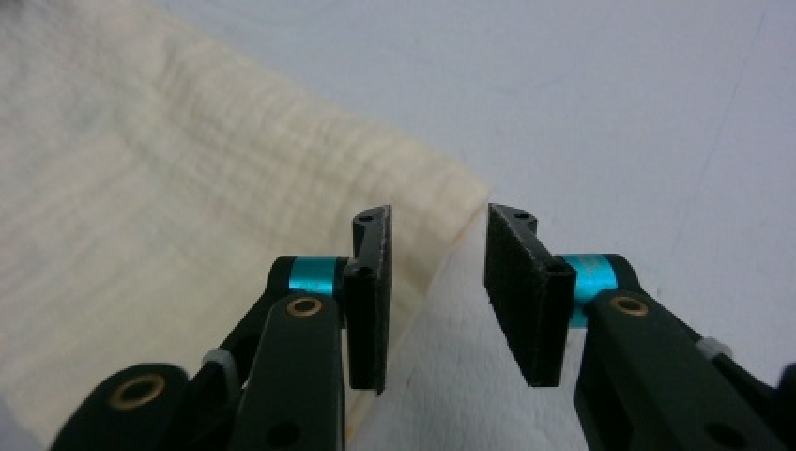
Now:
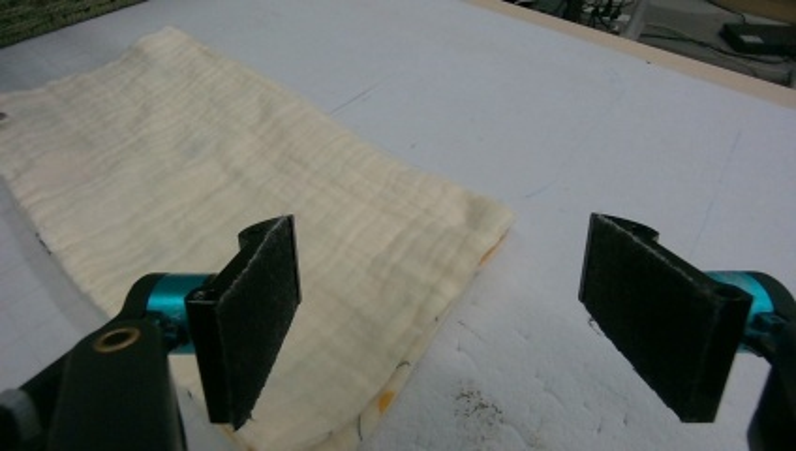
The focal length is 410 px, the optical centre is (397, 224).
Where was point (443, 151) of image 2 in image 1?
[452, 50]
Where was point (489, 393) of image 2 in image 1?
hidden
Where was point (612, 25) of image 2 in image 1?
out of view
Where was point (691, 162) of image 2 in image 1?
[715, 50]
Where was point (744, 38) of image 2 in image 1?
out of view
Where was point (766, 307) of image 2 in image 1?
on the gripper
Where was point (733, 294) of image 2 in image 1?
on the gripper
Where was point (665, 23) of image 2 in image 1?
out of view
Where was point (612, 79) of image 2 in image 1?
out of view
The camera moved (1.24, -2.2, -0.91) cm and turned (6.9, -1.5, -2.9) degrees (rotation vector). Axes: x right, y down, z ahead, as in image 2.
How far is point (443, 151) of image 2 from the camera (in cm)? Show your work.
In image 1: (452, 50)
Lens distortion: small
With the camera's turn undone = (452, 50) rotated by (-6.9, 1.5, 2.9) degrees = (468, 108)
Disparity in y = 108 − 151 = -43 px
Pixels from centre = 108 − 224 = -116 px
Depth = (focal length × move down − pixels from centre × move ahead) ÷ disparity = (410 × (-2.2) − (-116) × (-0.91)) ÷ (-43) = (-902 − 105.56) ÷ (-43) = -1007.56 ÷ (-43) = 23.4 cm
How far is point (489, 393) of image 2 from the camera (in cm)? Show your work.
In image 1: hidden, so can't triangulate
Estimated depth ≈ 14.7 cm
